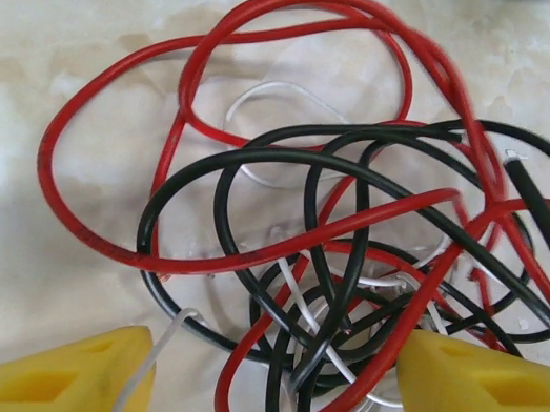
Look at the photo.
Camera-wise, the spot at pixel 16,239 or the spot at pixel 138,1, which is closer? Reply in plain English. It's the spot at pixel 16,239.
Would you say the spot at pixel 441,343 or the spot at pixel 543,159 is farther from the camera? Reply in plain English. The spot at pixel 543,159.
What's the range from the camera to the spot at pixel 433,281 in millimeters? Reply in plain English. 87 mm or so.
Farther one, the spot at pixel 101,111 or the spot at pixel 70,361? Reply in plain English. I'd go with the spot at pixel 101,111.
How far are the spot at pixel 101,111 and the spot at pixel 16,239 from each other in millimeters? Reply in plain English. It's about 40 mm.
